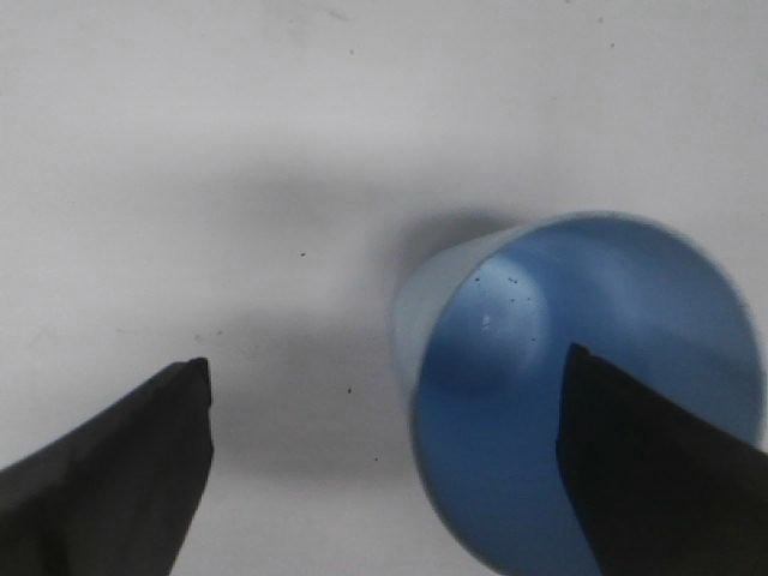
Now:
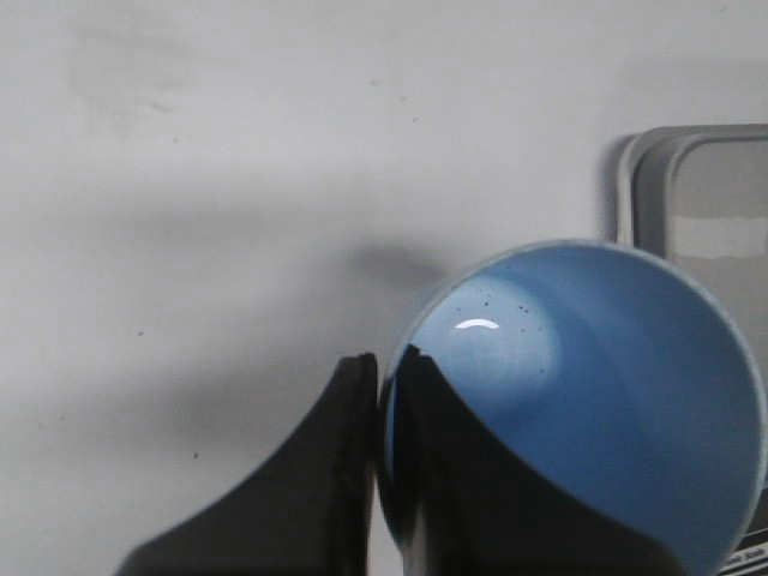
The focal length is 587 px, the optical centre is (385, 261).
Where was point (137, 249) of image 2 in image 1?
[309, 162]
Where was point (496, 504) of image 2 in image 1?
on the gripper
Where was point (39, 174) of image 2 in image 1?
[219, 72]
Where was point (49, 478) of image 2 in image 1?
hidden
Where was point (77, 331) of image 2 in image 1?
[244, 243]
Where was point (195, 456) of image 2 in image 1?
[348, 391]
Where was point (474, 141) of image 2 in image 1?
[688, 69]
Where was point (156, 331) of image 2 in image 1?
[321, 253]
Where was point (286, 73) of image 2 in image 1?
out of view
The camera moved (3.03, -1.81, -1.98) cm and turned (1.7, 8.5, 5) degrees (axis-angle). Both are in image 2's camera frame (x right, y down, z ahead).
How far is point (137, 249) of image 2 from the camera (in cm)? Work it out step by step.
Same point in image 1: (309, 162)
Lens distortion: small
Corrected for the turn = (309, 162) rotated by (-1.7, -8.5, -5) degrees = (211, 188)
Disparity in x = 211 − 137 = 74 px
Pixels from centre = 211 − 385 = -174 px
Depth = (focal length × move right − pixels from centre × move ahead) / disparity = (587 × 3.03 − (-174) × (-1.98)) / 74 = (1778.61 − 344.52) / 74 = 1434.09 / 74 = 19.4 cm
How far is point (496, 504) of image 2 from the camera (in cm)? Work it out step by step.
Same point in image 1: it moves with the camera, so can't triangulate
Depth ≈ 6.8 cm
